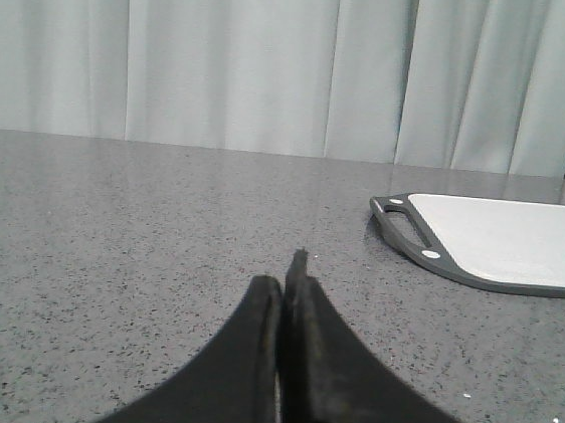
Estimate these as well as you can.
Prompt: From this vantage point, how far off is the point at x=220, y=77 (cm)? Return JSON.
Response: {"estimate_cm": 75.5}

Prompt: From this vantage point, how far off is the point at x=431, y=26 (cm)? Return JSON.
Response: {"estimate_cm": 72.2}

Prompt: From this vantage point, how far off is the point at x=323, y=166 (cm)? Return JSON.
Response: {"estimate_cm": 74.3}

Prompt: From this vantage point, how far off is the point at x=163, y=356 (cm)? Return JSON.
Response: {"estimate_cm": 28.0}

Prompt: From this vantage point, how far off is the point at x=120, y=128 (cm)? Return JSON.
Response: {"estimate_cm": 78.7}

